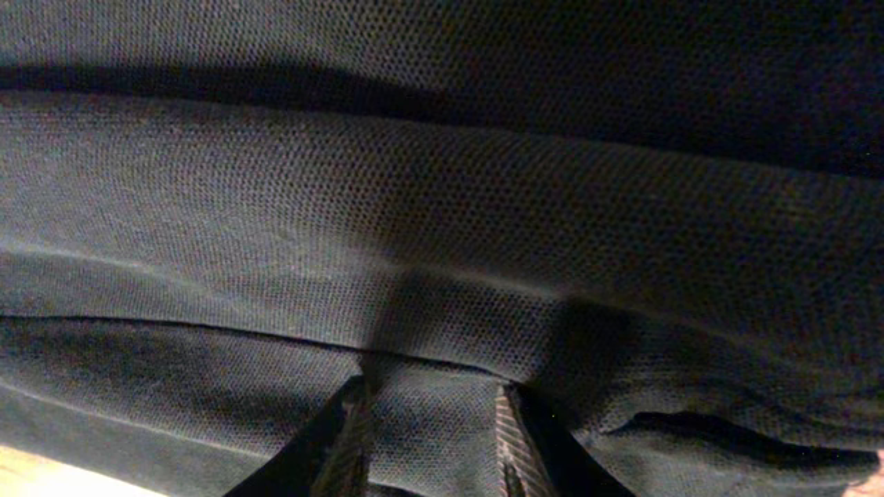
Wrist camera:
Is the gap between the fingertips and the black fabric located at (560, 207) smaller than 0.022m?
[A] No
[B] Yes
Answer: A
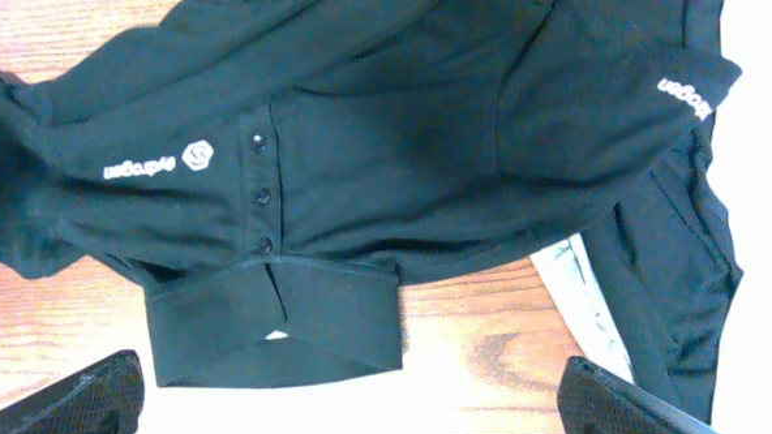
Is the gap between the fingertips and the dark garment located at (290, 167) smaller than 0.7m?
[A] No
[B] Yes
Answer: B
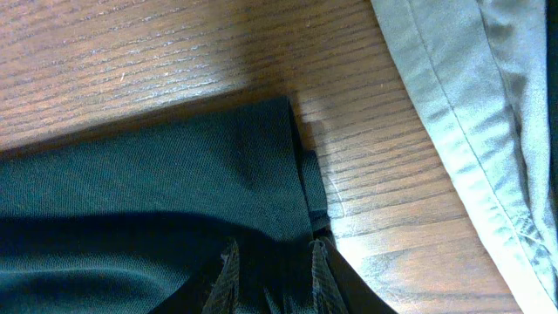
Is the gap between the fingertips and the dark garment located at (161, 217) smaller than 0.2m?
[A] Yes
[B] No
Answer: A
